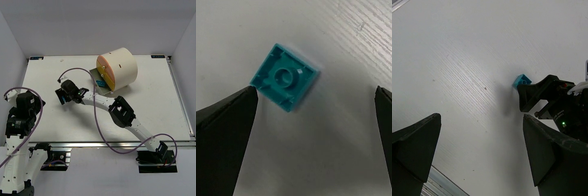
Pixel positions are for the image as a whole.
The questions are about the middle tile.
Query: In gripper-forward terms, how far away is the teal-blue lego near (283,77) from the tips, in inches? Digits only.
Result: 0.3
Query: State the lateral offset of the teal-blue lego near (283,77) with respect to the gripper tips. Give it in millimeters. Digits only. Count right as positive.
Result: -21
